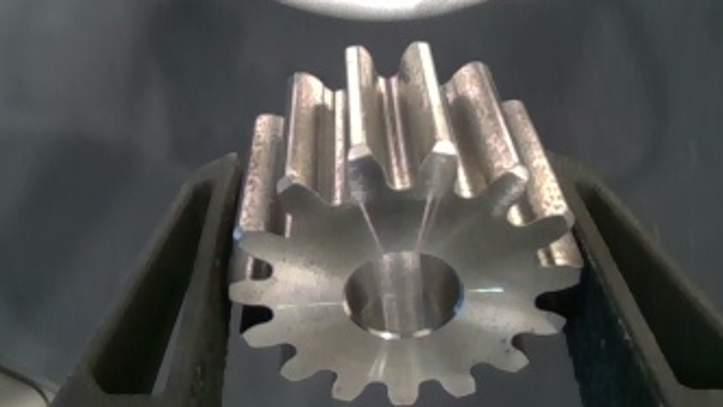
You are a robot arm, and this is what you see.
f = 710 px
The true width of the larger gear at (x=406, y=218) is four centimetres.
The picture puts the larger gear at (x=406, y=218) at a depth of nine centimetres.
